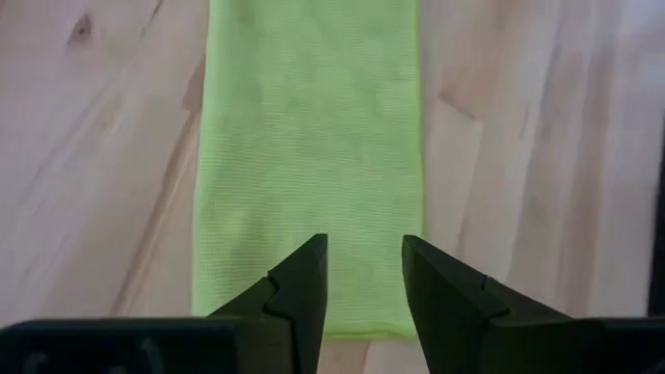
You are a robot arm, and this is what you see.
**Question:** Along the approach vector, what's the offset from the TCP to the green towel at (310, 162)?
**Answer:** Around 4.2in.

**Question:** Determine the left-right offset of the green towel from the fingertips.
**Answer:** 1.0in left.

